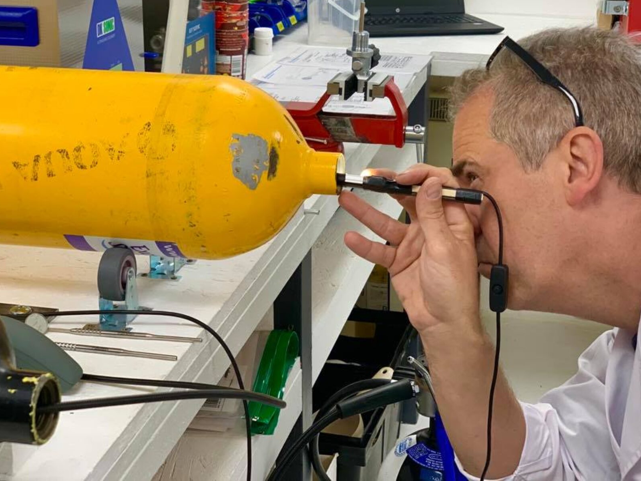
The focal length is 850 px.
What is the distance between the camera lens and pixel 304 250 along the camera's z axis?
128cm

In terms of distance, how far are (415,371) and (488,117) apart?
27.2 inches

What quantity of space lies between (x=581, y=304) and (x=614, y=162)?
205 millimetres

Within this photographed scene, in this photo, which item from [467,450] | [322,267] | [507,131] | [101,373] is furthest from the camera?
[322,267]

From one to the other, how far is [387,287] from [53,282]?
2.02 metres

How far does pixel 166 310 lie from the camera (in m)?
0.94

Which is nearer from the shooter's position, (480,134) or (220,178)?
(220,178)

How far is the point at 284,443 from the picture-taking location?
1.52 m

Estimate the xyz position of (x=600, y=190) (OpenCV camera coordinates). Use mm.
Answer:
(340, -61, 1027)

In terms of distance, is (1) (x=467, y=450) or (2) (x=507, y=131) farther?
(1) (x=467, y=450)

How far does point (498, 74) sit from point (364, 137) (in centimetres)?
41

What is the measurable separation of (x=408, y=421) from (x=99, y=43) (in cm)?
161

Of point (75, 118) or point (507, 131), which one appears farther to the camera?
point (507, 131)

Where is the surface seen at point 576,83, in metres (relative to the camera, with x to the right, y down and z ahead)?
(0.31, -0.19, 1.02)

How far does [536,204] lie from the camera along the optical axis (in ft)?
3.39

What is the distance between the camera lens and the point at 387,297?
293 cm

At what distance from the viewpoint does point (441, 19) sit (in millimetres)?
2771

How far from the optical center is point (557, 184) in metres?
1.02

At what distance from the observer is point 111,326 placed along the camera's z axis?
0.88 metres

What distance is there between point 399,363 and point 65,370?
1622mm

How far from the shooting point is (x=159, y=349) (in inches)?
33.4

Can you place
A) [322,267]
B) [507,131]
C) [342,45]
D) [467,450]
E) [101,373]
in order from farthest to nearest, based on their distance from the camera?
1. [342,45]
2. [322,267]
3. [467,450]
4. [507,131]
5. [101,373]

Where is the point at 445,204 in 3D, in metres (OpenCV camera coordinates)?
(0.15, -0.04, 1.04)
